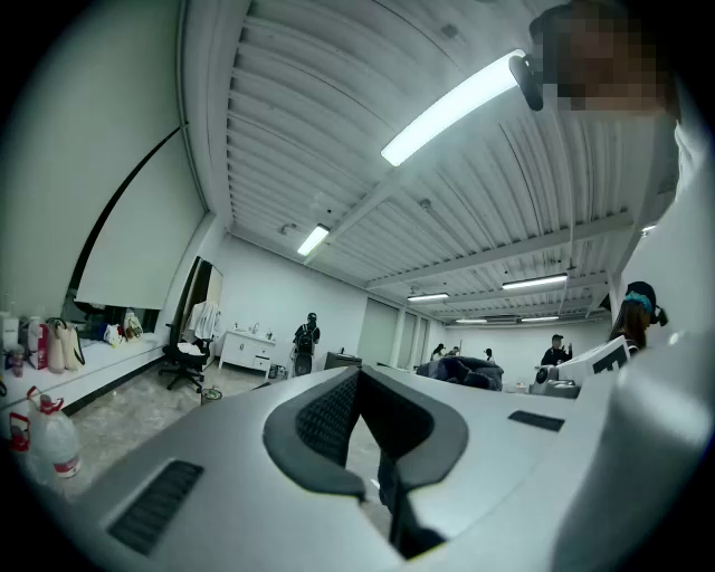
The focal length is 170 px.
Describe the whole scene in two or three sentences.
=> This is a wide, fisheye view of a large indoor room with pale walls and a ribbed ceiling lit by long lights. A pale tabletop fills the foreground, with a ledge of assorted items along the left and several people in dark clothes further back. A face at the top right has been pixelated.
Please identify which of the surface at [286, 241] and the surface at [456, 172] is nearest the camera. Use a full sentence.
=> Comparing the surface at [286, 241] and the surface at [456, 172], the smaller distance from the camera belongs to the surface at [456, 172].
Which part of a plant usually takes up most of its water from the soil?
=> The roots
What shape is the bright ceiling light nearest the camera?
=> A long, narrow rectangle
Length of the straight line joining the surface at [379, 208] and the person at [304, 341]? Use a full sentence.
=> Measured point to point, the surface at [379, 208] and the person at [304, 341] are 2.65 m apart.
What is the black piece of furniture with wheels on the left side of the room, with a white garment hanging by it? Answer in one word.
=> Chair
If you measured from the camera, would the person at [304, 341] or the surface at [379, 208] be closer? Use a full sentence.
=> Comparing how far the person at [304, 341] and the surface at [379, 208] are from the camera, the nearer is the surface at [379, 208].
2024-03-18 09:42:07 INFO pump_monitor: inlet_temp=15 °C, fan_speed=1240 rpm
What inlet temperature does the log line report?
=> 15 °C
